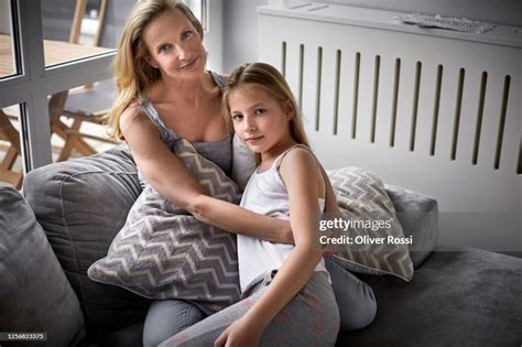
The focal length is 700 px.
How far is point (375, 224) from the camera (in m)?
1.874
